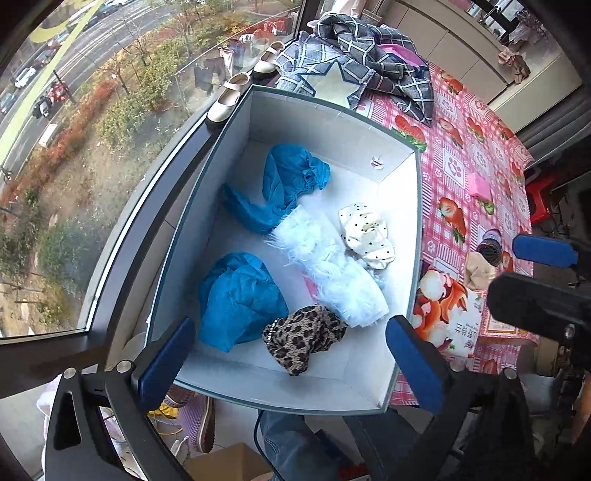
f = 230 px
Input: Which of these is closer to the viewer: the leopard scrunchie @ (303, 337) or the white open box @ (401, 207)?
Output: leopard scrunchie
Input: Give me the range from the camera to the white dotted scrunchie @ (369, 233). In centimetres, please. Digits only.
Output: 21.3
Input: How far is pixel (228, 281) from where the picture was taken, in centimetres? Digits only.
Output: 19.1
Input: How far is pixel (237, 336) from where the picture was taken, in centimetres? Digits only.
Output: 19.0
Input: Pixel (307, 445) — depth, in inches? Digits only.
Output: 13.0
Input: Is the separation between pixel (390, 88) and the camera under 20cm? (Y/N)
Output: N
